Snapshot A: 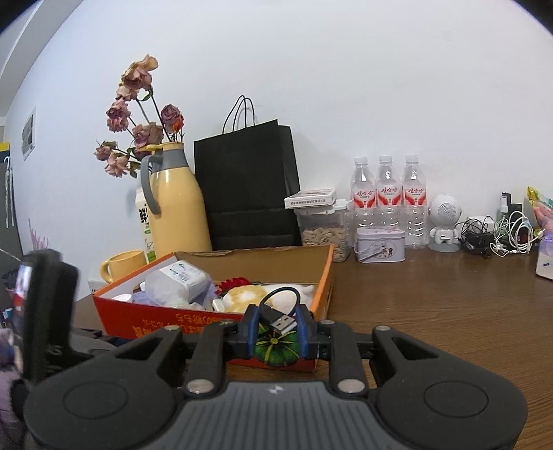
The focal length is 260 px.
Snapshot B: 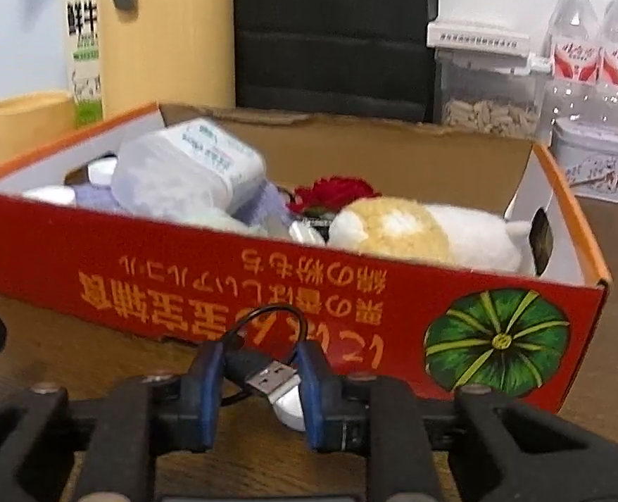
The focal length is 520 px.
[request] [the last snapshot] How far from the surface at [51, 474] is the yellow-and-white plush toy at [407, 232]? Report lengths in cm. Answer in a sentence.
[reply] The distance of the yellow-and-white plush toy at [407, 232] from the surface at [51, 474] is about 20.5 cm.
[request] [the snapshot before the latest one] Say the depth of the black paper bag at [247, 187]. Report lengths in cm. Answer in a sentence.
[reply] The photo places the black paper bag at [247, 187] at a depth of 59.4 cm.
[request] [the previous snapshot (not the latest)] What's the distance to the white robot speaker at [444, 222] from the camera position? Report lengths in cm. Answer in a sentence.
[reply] The distance from the camera to the white robot speaker at [444, 222] comes out to 50.7 cm.
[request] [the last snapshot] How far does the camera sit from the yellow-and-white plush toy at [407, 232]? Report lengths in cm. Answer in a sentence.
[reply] The distance between the lens and the yellow-and-white plush toy at [407, 232] is 25.1 cm.
